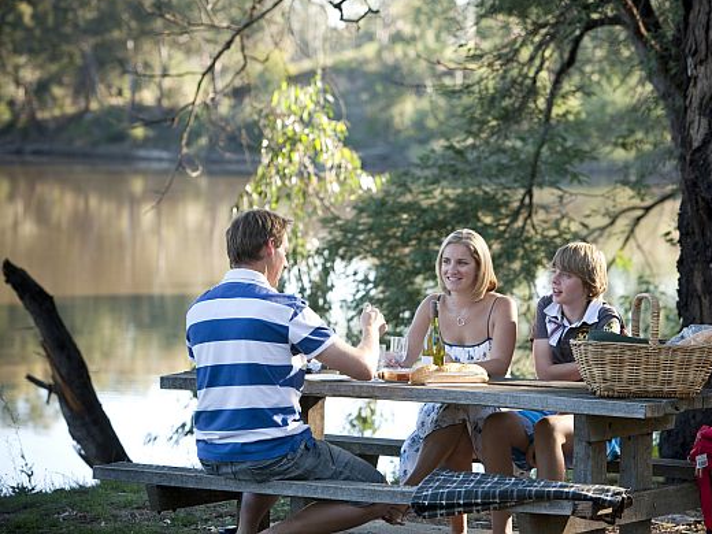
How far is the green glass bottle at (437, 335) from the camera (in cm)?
771.0
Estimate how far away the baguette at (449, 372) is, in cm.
739.0
